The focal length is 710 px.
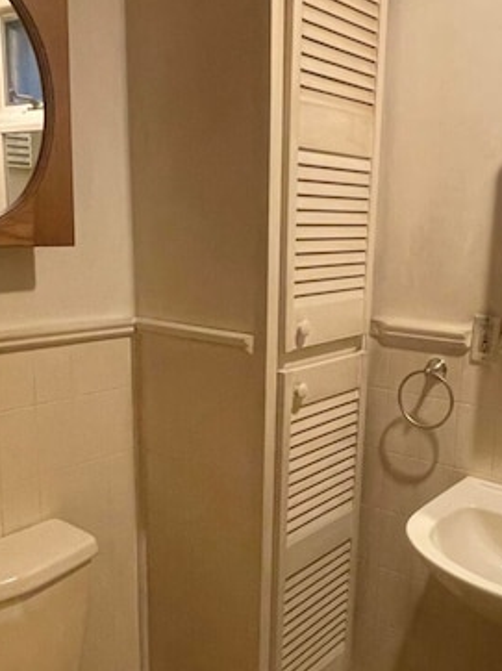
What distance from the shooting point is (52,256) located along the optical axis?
164 cm

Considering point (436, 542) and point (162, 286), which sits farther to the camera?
point (162, 286)

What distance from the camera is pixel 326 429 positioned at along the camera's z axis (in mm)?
1764

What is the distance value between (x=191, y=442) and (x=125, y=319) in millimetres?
350

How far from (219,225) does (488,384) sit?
0.74 meters

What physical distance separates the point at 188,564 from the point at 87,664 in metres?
0.37

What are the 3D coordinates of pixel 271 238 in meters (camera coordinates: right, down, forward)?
(0.05, -0.20, 1.51)

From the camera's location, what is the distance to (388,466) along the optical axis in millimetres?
1888

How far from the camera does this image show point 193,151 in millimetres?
1635

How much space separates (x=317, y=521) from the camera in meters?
1.78

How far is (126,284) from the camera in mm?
1810

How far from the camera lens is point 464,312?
171cm

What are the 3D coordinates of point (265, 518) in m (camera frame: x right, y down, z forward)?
(0.04, 0.43, 1.61)

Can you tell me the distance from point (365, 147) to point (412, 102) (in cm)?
15

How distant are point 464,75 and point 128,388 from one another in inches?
43.3

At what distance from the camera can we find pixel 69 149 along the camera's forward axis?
156 cm

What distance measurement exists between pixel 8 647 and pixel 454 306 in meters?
1.26

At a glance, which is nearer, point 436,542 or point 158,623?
point 436,542

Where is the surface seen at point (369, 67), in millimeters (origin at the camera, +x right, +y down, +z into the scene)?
(285, -627, 1737)

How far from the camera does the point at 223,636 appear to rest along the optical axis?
1.75 meters

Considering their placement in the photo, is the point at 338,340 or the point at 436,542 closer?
the point at 436,542
